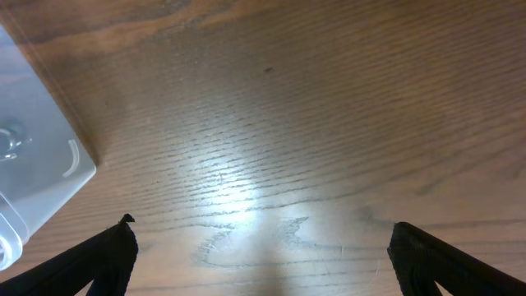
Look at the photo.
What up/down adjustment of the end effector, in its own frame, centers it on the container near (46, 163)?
0.042 m down.

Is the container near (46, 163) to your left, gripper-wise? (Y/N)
Y

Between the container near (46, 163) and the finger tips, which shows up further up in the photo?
The container near (46, 163).

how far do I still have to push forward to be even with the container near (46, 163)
About 0.139 m.

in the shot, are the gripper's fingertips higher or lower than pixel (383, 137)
Lower.

